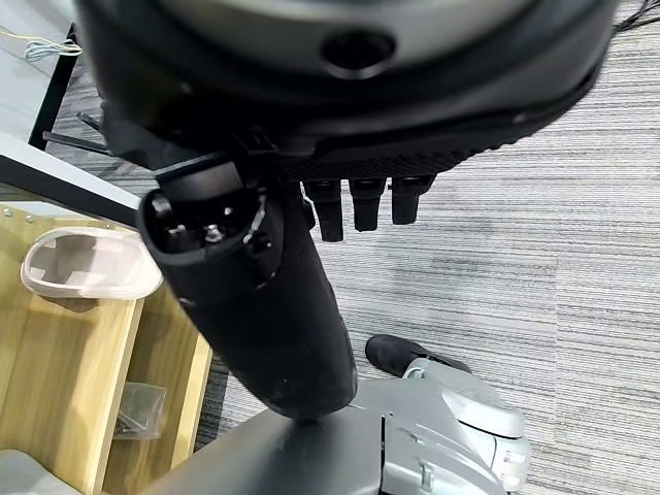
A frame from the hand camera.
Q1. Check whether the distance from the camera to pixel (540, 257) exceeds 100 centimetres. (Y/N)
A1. N

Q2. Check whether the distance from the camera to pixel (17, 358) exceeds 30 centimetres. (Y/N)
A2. Y

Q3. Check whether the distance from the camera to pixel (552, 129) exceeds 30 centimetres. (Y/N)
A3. Y

